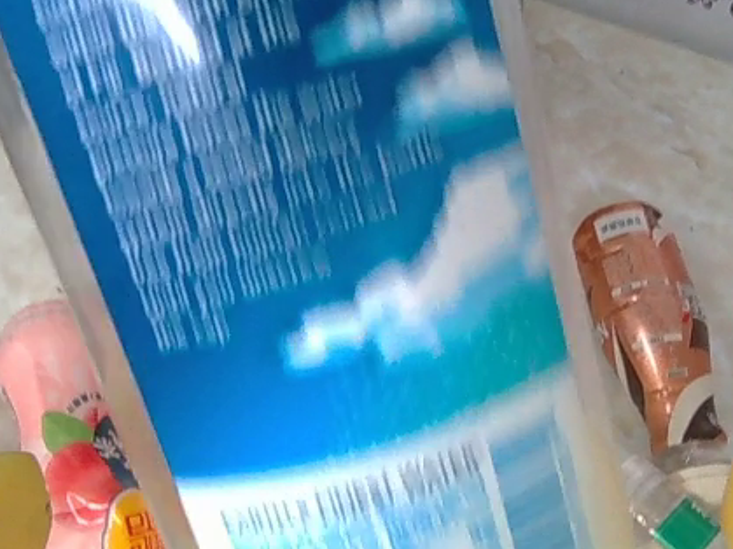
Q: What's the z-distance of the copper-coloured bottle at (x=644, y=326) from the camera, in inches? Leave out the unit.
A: 14.1
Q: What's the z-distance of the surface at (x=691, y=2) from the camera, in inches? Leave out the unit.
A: 21.0
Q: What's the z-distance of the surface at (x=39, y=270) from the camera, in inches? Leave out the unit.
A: 19.8
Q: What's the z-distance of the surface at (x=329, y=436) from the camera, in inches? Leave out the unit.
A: 2.4
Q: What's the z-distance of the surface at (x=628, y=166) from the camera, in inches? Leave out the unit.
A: 19.2
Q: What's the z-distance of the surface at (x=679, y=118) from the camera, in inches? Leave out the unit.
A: 20.0
